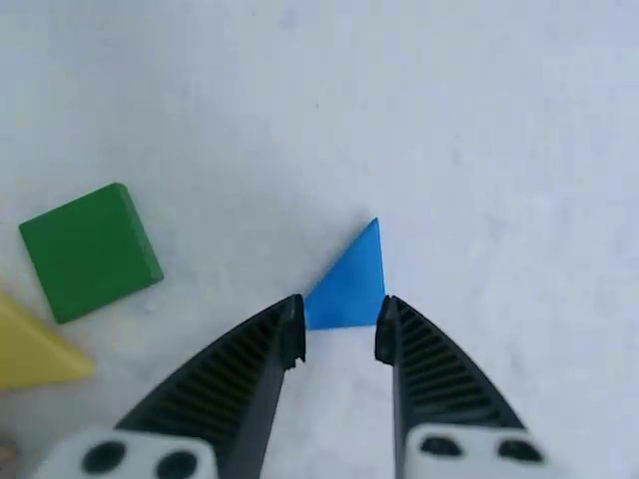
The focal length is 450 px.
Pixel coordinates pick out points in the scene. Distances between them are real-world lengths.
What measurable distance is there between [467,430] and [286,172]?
11.7 cm

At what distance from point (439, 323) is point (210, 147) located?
110 millimetres

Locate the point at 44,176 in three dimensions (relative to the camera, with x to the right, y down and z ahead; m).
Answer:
(-0.104, -0.022, 0.176)

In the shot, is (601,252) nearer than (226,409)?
No

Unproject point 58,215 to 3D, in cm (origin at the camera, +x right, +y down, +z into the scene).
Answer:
(-9.3, -0.7, 16.7)

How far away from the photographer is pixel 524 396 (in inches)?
6.61

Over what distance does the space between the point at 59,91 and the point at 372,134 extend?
122 mm

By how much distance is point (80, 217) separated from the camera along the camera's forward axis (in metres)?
0.167

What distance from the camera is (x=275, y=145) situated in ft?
0.567

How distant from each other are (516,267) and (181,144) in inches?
5.31

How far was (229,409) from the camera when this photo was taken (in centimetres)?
8.8

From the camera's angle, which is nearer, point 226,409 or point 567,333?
point 226,409

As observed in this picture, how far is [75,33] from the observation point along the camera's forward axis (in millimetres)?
174

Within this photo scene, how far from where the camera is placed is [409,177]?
17.0 cm

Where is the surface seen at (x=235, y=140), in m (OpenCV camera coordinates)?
(-0.030, -0.036, 0.174)

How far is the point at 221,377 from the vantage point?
0.096 metres

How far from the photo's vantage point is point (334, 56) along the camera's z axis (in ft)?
0.564

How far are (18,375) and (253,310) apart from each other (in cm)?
9.0

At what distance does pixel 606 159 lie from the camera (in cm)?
17.0
